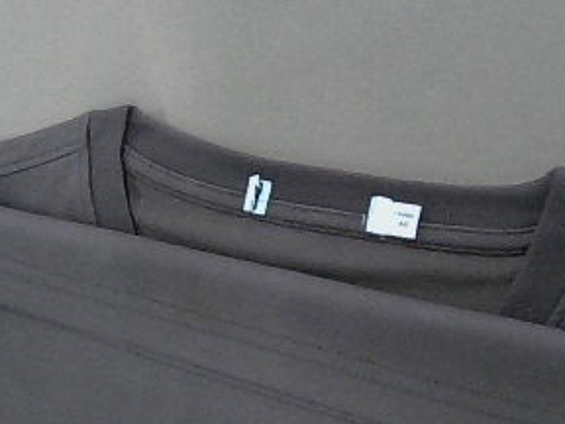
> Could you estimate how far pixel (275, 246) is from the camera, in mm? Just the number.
340
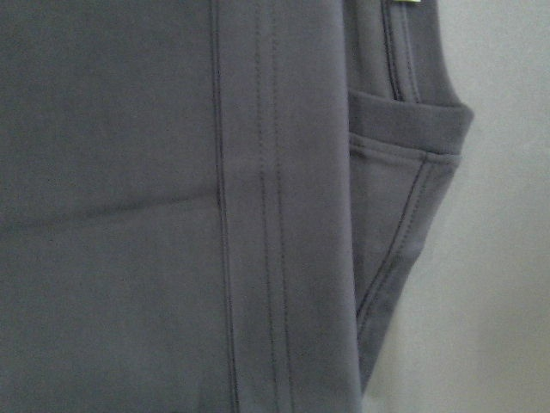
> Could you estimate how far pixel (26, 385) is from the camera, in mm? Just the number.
138
